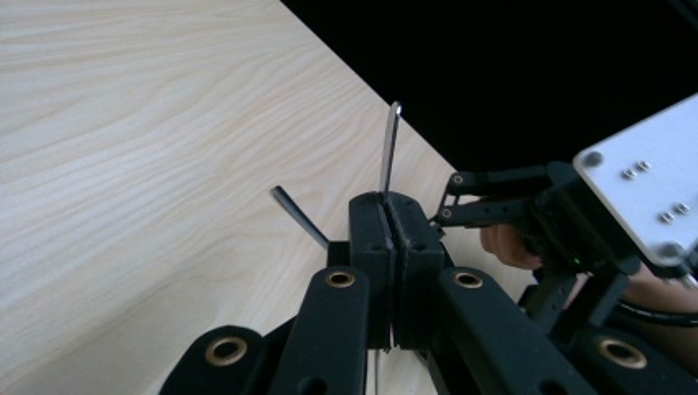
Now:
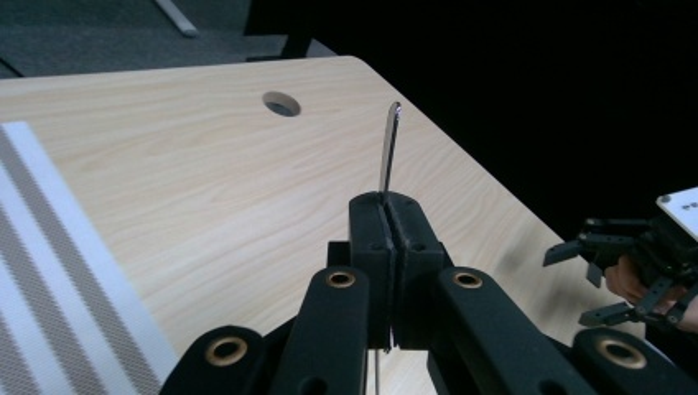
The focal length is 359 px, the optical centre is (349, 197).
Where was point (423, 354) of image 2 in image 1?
hidden
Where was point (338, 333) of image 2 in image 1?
on the gripper
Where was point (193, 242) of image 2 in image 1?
out of view
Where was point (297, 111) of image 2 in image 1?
out of view
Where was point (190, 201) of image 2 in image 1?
out of view
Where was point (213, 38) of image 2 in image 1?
out of view
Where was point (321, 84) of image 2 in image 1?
out of view
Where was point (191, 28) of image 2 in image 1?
out of view
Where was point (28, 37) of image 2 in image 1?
out of view
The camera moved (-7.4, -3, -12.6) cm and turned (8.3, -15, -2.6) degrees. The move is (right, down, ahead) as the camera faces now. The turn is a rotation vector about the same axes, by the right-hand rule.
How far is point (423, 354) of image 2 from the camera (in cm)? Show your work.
Same point in image 1: hidden, so can't triangulate
Depth: about 29.9 cm
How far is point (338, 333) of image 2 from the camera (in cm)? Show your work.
Same point in image 1: it moves with the camera, so can't triangulate
Depth: about 5.6 cm
